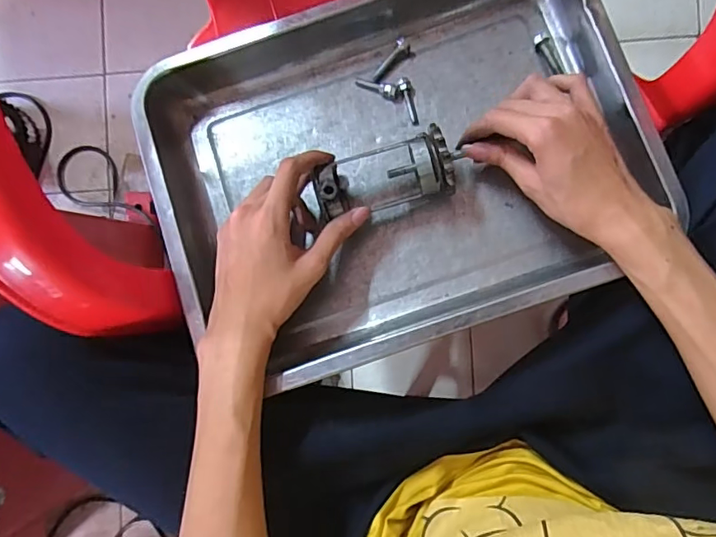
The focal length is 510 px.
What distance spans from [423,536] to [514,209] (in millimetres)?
281

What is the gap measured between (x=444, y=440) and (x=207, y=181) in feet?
1.019

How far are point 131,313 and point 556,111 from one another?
1.109ft

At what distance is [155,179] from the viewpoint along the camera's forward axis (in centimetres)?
42.5

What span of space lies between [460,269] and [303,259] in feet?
0.441

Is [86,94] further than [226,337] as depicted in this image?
Yes

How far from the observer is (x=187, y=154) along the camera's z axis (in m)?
0.460

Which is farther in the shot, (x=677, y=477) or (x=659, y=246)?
(x=677, y=477)

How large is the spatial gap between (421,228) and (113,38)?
788 millimetres

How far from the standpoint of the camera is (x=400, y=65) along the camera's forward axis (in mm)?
457

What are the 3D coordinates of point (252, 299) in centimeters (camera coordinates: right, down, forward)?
(-7.5, 2.2, 37.4)

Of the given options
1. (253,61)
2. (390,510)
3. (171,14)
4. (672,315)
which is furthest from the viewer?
(171,14)

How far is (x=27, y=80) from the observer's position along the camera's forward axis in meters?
0.934

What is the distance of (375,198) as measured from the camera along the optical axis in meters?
0.443

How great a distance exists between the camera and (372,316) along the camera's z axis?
43.0cm

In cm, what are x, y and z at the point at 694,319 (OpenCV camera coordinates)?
(22.2, 3.3, 31.5)

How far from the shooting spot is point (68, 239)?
33.7cm

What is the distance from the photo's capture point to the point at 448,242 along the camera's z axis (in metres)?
0.428

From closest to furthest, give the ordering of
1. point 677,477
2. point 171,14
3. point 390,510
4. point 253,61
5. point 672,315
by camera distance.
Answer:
point 672,315, point 677,477, point 390,510, point 253,61, point 171,14

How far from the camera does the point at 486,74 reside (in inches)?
17.37

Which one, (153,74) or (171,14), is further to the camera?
(171,14)

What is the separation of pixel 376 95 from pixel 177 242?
213 millimetres

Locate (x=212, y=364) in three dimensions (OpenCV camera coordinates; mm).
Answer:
(-103, 69, 374)
